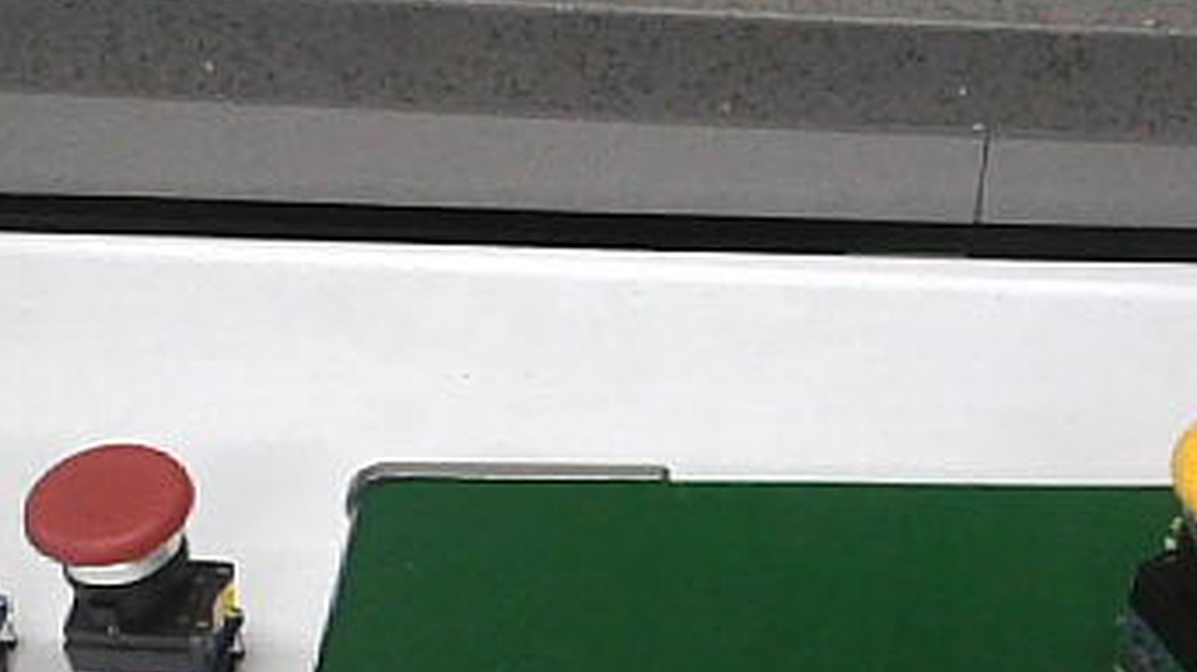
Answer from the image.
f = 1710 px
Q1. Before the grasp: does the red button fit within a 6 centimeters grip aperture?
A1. Yes.

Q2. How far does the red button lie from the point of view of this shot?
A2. About 41.3 centimeters.

